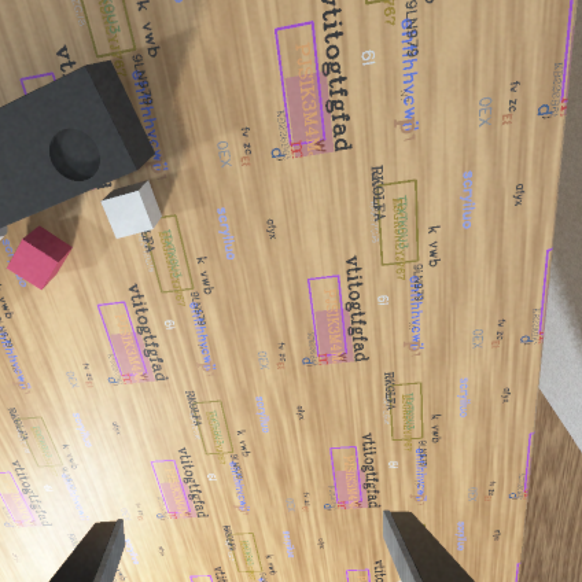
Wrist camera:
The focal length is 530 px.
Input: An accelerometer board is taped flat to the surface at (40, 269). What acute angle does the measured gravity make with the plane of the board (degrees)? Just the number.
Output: 90
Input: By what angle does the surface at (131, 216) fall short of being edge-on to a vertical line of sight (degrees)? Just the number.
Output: 90
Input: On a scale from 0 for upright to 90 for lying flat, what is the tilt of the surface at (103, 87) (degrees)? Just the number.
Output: 1
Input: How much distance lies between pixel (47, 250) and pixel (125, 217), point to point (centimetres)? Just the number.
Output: 7
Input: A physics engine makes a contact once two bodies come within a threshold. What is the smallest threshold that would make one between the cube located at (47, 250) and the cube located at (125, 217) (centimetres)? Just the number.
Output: 5
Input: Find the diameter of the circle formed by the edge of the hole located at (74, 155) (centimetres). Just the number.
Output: 3
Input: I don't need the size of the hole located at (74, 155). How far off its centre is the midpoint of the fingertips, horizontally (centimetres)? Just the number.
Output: 14
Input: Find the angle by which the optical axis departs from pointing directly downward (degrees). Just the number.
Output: 26
